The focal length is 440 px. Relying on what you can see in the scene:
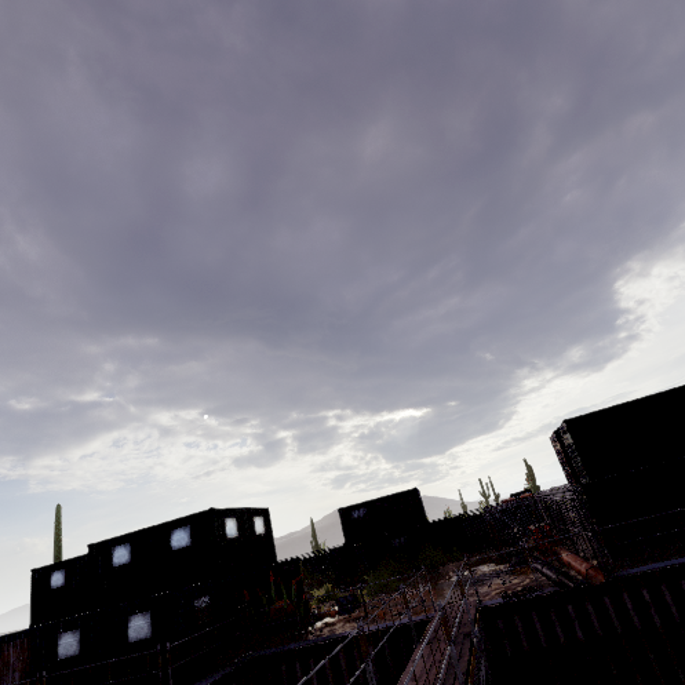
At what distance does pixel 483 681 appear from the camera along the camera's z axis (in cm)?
890

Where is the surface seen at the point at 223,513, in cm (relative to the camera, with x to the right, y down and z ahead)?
(-491, 745, 1801)

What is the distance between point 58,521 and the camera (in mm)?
30159

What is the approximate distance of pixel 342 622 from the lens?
1611cm

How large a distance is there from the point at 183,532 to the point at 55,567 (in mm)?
9534

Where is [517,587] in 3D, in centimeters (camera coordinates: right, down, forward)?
(572, 826, 1377)

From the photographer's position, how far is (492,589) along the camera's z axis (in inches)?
570

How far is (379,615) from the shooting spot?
14577 mm

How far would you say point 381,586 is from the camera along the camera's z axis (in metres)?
22.5

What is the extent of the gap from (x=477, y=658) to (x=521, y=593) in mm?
5022

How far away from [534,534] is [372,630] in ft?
31.9

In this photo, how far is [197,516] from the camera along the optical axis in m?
17.4

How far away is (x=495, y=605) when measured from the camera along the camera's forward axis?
1241 centimetres

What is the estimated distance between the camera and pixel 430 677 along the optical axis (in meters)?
7.87

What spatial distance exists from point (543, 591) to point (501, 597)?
143 cm

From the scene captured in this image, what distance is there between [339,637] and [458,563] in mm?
14869

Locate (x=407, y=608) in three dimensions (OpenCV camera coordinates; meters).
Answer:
(1.64, 6.88, 10.62)
